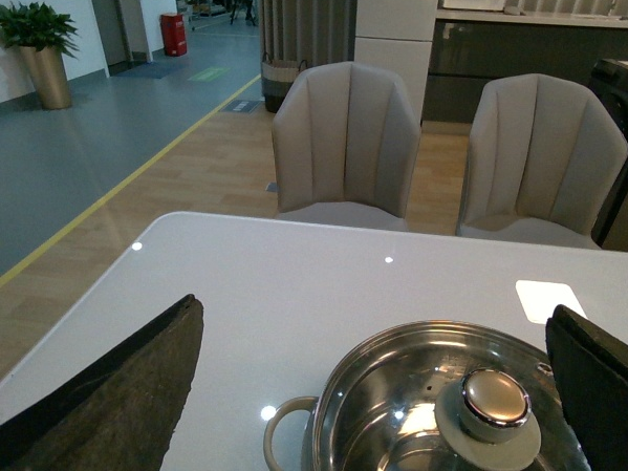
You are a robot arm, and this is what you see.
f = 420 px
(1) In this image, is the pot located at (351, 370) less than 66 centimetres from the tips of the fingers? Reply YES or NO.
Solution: YES
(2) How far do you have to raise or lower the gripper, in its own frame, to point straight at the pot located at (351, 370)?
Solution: 22.0 centimetres down
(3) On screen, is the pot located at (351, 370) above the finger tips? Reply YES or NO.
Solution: NO
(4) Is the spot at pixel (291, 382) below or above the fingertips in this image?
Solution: below
